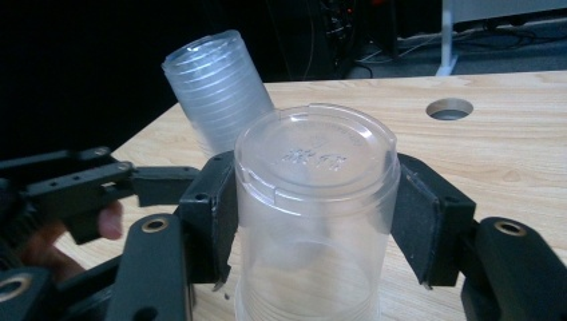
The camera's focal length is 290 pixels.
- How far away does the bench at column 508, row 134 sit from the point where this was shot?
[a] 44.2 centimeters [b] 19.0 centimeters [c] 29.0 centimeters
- [c] 29.0 centimeters
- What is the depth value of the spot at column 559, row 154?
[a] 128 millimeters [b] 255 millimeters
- [b] 255 millimeters
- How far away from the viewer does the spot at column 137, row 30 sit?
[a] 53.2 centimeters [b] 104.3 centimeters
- [b] 104.3 centimeters
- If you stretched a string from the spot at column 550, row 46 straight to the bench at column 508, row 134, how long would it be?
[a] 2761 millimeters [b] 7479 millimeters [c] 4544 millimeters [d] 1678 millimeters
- [d] 1678 millimeters
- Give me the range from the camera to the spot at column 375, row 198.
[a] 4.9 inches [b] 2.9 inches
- [b] 2.9 inches
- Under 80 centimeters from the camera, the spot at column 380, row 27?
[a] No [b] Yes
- [a] No
